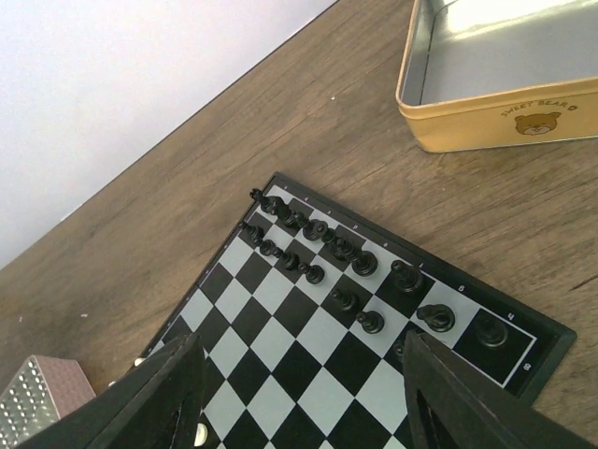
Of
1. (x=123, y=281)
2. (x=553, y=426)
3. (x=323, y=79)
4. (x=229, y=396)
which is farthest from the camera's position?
(x=123, y=281)

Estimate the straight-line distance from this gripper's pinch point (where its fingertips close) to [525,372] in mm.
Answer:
168

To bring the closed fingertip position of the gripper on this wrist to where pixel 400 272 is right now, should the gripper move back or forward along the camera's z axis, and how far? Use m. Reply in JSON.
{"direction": "forward", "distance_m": 0.137}

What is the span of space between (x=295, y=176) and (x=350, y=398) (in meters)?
0.224

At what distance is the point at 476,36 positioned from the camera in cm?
34.4

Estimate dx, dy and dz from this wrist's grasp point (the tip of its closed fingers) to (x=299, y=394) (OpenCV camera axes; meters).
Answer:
(0.000, 0.088, 0.166)

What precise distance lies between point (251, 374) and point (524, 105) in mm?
277

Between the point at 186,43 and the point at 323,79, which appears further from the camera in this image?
the point at 186,43

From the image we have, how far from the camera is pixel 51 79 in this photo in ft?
1.666

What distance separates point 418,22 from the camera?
321 millimetres

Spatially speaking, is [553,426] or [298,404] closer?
[553,426]

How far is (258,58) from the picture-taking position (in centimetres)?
56.3

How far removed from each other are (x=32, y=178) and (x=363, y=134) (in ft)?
1.883

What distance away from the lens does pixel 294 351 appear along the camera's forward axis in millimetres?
278

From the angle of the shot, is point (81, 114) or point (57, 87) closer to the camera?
point (57, 87)

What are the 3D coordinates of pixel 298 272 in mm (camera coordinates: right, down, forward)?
(1, 41, 309)

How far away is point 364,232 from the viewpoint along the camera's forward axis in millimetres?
291

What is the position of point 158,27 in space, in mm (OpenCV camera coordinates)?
(-190, -269, 493)

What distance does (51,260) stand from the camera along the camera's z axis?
24.04 inches

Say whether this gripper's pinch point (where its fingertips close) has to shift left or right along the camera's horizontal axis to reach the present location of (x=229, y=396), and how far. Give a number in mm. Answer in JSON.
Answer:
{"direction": "left", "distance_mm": 56}

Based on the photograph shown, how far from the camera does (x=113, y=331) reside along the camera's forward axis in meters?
0.435

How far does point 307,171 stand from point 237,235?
9.7cm

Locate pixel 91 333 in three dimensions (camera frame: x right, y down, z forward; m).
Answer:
(-0.261, 0.138, 0.457)

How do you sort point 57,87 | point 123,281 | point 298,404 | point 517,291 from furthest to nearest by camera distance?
point 57,87 → point 123,281 → point 298,404 → point 517,291

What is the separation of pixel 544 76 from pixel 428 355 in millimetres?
306

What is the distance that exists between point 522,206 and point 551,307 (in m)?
0.072

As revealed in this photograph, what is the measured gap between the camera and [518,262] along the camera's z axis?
23.9 cm
